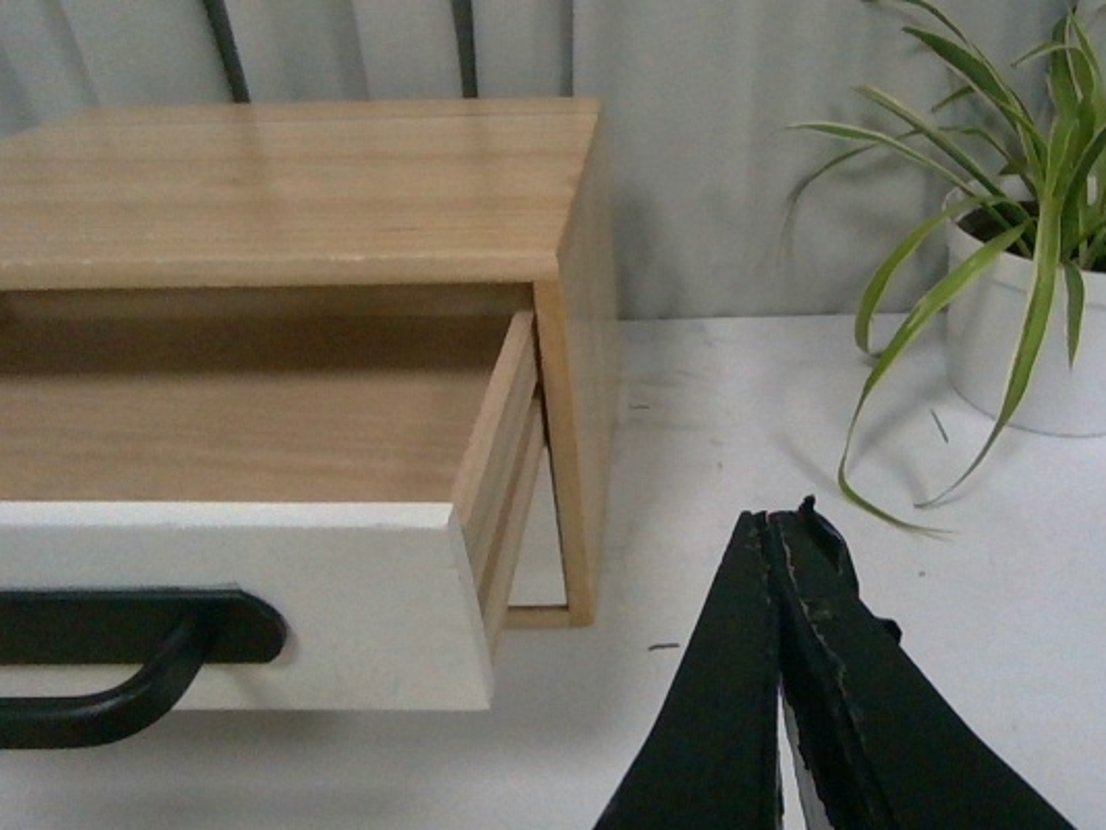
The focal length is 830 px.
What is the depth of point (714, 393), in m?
0.582
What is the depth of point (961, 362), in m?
0.559
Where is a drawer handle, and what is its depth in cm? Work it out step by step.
Location: (177, 631)
Opposite edges: (143, 590), (143, 729)
Size in the image = 729 - 590 = 139 px
Physical size ≈ 3.3 cm
Depth = focal length · physical size / size in the image = 830 · 3.3 / 139 = 19.7 cm
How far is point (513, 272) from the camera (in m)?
0.311
